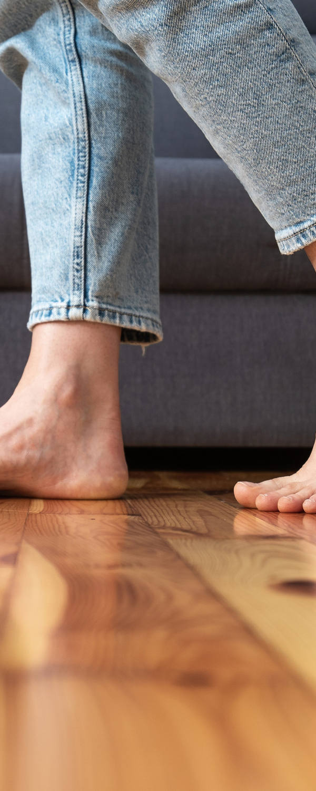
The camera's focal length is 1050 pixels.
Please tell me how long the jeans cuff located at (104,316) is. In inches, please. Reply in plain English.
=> The longest measurement of the jeans cuff located at (104,316) is around 5.5 inches.
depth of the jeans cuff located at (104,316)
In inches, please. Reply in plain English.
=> Looking through the camera, the jeans cuff located at (104,316) is about 43.7 inches away.
